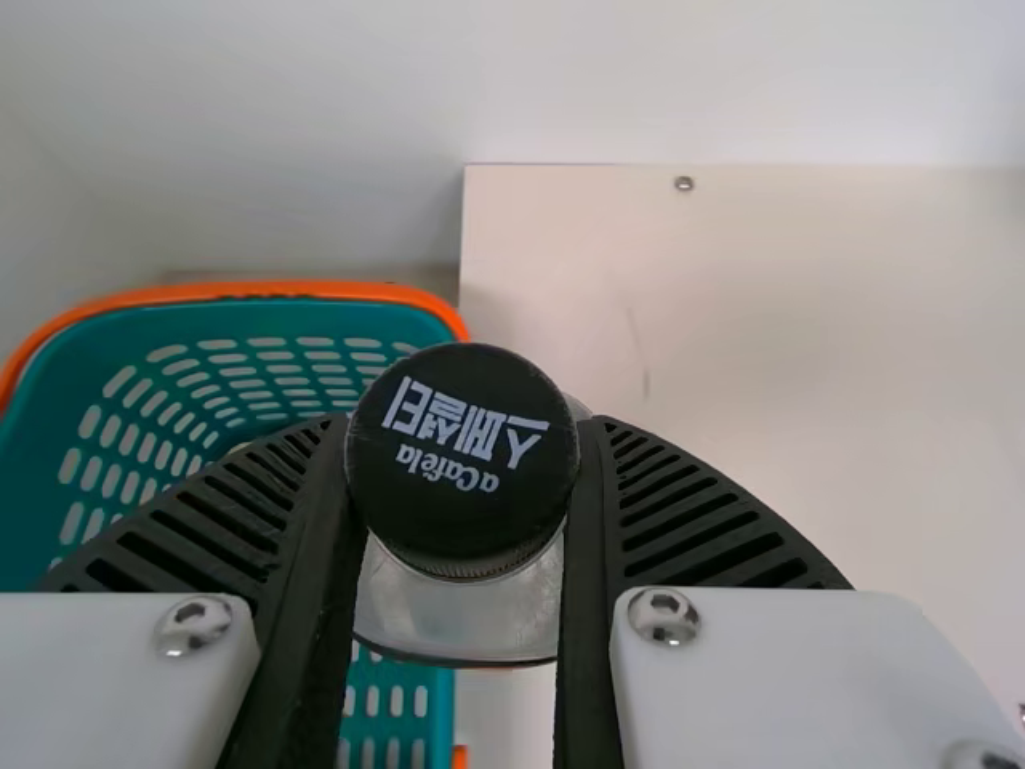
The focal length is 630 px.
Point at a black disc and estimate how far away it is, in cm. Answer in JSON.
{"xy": [460, 449], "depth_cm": 10.4}
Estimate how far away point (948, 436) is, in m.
0.40
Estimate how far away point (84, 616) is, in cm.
6.8
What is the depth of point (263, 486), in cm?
10.1
